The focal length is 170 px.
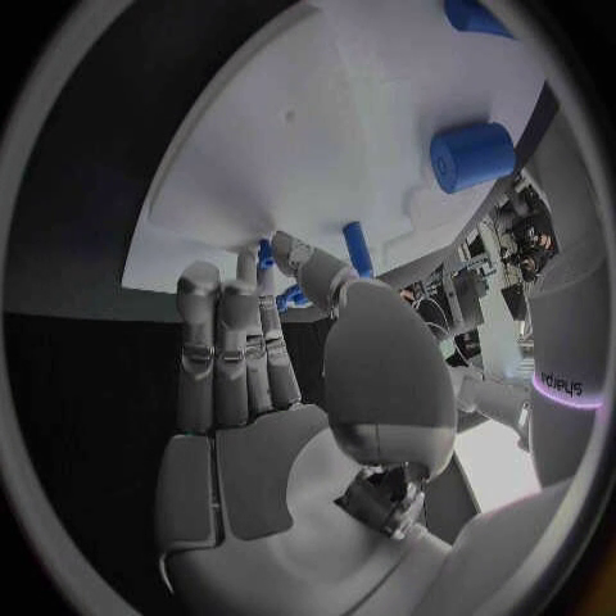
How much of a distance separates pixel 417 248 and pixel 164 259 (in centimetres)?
33.9

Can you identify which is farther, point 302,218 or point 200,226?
point 302,218

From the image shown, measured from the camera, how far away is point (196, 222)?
8.7 centimetres

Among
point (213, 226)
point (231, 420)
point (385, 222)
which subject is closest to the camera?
point (231, 420)

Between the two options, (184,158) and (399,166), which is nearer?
(184,158)

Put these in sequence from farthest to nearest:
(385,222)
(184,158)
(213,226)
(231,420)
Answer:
1. (385,222)
2. (213,226)
3. (231,420)
4. (184,158)

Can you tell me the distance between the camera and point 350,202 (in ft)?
0.395

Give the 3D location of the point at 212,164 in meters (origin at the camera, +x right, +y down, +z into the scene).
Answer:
(-0.040, -0.050, 0.060)

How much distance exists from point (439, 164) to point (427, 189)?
53 millimetres

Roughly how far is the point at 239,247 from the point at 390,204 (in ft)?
0.447

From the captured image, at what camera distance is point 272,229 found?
0.390ft

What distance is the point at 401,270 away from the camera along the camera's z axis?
379mm

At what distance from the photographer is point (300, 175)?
3.30 inches

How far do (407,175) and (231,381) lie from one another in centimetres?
16.3

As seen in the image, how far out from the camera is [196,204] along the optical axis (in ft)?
0.249

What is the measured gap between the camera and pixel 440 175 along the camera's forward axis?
0.258ft

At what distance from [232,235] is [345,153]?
0.084m

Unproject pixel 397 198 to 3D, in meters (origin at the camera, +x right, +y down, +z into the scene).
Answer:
(0.084, -0.077, 0.128)

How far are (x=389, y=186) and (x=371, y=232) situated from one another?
63mm

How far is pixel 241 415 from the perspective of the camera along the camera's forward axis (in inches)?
3.04

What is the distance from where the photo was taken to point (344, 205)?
0.122 meters

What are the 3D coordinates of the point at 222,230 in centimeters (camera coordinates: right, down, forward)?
(-5.3, -4.0, 10.2)

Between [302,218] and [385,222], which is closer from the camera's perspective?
[302,218]
